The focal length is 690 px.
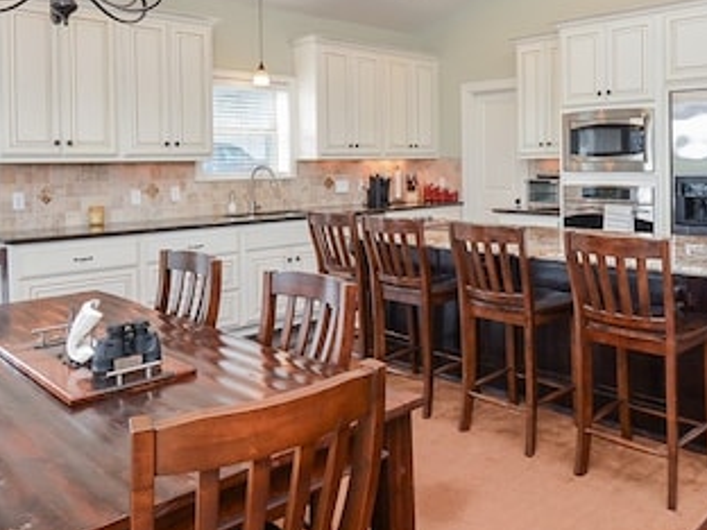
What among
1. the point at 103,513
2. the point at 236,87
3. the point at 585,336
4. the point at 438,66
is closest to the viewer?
the point at 103,513

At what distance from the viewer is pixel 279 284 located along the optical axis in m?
2.21

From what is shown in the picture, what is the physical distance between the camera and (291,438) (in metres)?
1.12

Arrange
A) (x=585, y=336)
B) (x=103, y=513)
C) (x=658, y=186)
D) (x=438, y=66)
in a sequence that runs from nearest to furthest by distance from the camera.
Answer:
1. (x=103, y=513)
2. (x=585, y=336)
3. (x=658, y=186)
4. (x=438, y=66)

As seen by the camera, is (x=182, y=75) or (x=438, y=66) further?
(x=438, y=66)

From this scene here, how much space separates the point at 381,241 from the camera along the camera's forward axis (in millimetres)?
3696

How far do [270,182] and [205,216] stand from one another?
2.40 feet

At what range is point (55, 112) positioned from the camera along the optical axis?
15.2 ft

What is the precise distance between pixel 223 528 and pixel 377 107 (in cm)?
549

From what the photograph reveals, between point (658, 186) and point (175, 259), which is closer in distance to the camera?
point (175, 259)

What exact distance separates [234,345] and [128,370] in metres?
0.39

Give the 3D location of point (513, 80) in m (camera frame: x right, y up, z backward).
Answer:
(1.56, 1.79, -6.40)

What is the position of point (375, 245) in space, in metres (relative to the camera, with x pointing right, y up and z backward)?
(0.13, 0.11, -3.72)

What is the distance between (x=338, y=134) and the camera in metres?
6.13

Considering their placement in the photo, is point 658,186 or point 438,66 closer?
point 658,186

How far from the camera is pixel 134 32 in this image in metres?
4.88

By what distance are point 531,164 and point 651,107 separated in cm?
186

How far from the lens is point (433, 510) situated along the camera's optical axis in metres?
2.73

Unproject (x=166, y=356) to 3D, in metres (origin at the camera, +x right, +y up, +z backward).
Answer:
(-0.54, -0.26, -2.13)

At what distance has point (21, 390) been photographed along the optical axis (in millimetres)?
1912

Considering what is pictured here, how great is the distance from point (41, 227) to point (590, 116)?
4.03 meters

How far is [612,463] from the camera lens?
9.91ft

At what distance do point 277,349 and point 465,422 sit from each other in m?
1.54
